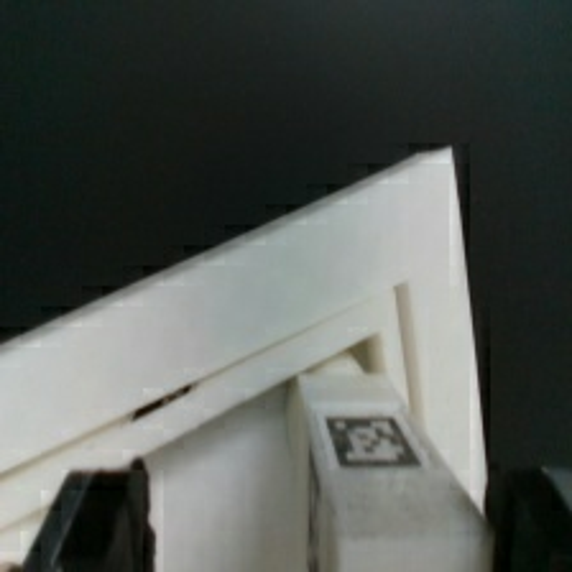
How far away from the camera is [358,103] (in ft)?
0.512

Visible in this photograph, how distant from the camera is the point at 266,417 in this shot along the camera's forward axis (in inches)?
6.16

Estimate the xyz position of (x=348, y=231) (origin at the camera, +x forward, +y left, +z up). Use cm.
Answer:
(13.1, -1.9, 0.9)

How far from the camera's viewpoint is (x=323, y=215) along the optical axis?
5.10 inches

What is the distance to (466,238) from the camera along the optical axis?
6.46 inches

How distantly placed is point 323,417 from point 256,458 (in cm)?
4.9

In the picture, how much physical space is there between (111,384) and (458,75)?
5.58 inches

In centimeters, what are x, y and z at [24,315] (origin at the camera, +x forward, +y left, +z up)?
(14.8, 9.7, -0.7)

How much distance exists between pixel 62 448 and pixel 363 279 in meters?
0.100

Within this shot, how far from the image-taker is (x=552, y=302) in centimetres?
17.1

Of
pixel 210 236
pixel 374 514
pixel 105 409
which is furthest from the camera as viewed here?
pixel 210 236

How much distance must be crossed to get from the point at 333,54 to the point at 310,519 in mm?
97

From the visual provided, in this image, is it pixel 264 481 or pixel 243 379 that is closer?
pixel 243 379

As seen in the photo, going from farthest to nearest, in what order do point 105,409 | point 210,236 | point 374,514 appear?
1. point 210,236
2. point 105,409
3. point 374,514

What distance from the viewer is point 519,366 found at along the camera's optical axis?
17.1 centimetres

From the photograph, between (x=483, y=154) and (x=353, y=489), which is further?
(x=483, y=154)

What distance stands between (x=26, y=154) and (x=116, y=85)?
3.4cm

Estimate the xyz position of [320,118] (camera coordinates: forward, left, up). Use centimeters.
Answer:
(15.5, -1.2, 3.5)

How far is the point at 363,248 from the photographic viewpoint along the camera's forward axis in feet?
0.432

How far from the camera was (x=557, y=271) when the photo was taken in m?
0.170

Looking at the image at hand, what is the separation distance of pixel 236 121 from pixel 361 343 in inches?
2.58

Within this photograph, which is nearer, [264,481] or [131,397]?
[131,397]

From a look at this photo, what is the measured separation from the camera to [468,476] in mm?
141
